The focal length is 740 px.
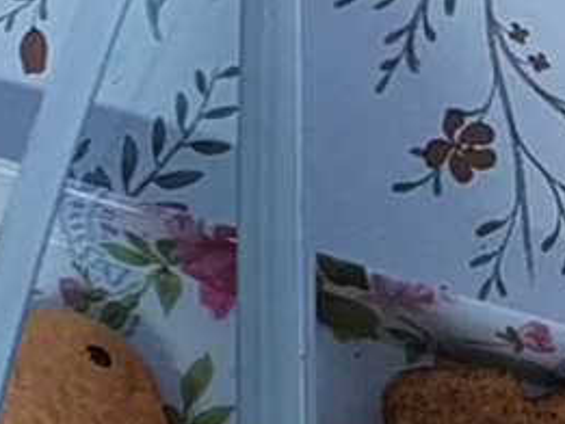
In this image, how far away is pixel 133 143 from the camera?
5.30 inches

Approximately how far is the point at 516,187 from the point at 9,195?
9.0 centimetres

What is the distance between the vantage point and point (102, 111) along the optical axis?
13.6 cm

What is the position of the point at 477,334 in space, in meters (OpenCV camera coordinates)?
(0.031, 0.019, 0.113)

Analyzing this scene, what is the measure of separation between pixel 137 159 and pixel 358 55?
0.045m

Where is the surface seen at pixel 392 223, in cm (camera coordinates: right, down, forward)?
(1.9, 0.2, 12.9)

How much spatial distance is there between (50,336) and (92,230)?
0.065 feet

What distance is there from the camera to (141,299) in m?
0.127

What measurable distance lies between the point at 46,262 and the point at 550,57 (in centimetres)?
10.1

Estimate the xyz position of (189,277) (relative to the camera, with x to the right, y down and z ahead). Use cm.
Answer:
(-1.6, 1.1, 12.7)

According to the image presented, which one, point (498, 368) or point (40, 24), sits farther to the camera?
point (40, 24)

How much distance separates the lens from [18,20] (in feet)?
0.463

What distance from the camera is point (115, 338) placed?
0.404 ft

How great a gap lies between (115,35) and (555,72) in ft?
0.276

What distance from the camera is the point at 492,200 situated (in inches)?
5.06

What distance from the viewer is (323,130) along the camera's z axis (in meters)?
0.133

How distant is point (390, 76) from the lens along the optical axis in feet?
0.437

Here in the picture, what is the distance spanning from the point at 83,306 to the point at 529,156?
3.33 inches

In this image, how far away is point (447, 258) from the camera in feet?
0.418
